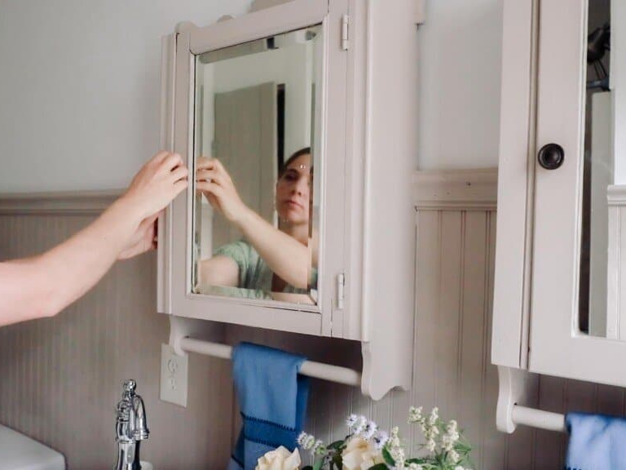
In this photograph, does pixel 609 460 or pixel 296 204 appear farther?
pixel 296 204

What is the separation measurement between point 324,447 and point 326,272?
220 millimetres

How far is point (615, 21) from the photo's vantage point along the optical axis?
2.17 feet

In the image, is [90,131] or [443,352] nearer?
[443,352]

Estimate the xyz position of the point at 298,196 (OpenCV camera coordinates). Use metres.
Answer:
(-0.02, -0.05, 0.87)

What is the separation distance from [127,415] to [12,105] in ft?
3.16

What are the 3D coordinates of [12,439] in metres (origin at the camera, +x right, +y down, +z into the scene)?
(-0.72, 0.49, 1.50)

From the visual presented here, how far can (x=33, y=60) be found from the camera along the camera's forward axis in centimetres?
153

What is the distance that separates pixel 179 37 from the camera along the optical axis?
3.29 ft

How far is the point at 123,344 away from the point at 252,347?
18.9 inches

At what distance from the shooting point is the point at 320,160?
848 mm

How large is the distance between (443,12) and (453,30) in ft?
0.11

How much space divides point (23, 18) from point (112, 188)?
572 mm

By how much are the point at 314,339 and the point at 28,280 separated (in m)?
0.44

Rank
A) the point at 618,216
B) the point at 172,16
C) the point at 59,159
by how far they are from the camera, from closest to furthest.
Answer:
1. the point at 618,216
2. the point at 172,16
3. the point at 59,159

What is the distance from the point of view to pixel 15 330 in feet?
5.16

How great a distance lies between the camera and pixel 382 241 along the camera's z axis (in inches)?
33.3

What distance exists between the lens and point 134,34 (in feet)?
4.29

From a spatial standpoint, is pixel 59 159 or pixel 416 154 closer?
pixel 416 154

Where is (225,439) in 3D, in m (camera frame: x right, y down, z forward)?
(-0.16, 0.38, 1.17)

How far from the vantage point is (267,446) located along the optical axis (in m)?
0.93

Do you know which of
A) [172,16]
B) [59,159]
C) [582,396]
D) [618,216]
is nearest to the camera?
[618,216]

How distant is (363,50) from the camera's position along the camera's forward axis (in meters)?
0.81
